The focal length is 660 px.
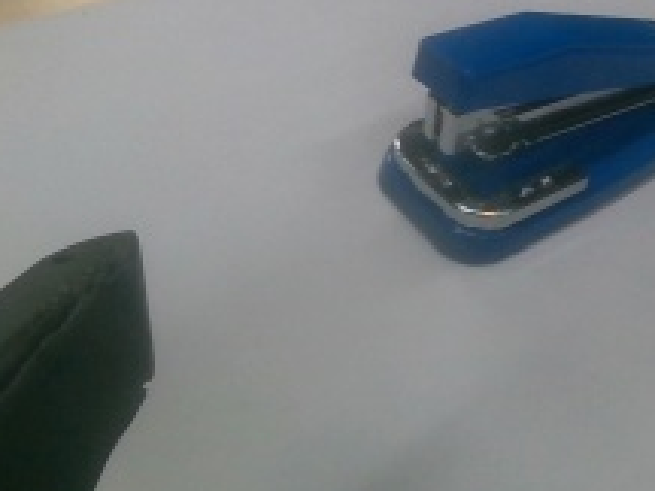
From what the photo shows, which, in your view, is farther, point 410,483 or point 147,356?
point 410,483

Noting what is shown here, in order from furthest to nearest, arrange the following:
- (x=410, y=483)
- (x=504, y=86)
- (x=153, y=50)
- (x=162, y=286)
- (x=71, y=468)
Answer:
1. (x=153, y=50)
2. (x=162, y=286)
3. (x=504, y=86)
4. (x=410, y=483)
5. (x=71, y=468)

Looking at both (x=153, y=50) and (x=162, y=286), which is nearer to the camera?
(x=162, y=286)

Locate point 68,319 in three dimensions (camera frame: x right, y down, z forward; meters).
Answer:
(-0.028, 0.008, 0.076)

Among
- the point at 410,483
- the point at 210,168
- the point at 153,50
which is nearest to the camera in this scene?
the point at 410,483

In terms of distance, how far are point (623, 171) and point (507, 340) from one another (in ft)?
0.259

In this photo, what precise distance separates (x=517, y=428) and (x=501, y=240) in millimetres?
58

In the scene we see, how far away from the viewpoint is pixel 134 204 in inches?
8.81

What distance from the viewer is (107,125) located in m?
0.255

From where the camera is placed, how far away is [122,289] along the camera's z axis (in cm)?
8.6

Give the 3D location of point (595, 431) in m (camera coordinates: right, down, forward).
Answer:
(0.067, 0.046, 0.160)

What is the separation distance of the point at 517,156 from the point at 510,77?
0.031 m

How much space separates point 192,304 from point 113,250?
0.107 metres

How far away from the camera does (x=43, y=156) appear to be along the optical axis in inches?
9.60

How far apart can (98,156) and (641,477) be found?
0.201m

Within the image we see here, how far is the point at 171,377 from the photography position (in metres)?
0.178

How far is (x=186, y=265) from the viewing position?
0.204 meters

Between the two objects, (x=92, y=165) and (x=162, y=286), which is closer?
(x=162, y=286)

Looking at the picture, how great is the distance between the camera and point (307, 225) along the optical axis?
0.214m

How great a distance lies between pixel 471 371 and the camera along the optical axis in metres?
0.174

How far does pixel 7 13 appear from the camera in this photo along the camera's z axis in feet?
1.191

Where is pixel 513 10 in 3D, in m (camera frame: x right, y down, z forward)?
(0.091, -0.115, 0.310)

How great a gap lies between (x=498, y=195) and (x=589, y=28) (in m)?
0.060
